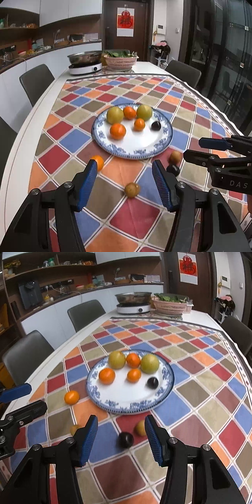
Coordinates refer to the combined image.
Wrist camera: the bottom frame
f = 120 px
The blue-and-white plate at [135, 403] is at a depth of 23.6 cm.
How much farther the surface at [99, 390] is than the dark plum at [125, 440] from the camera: 10.1 cm.
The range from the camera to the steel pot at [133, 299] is 64.7 cm.
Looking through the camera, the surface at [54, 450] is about 6.3 cm away.
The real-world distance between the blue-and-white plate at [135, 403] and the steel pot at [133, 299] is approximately 69.2 cm.
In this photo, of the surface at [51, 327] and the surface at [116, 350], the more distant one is the surface at [51, 327].
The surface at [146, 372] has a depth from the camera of 29.6 cm.
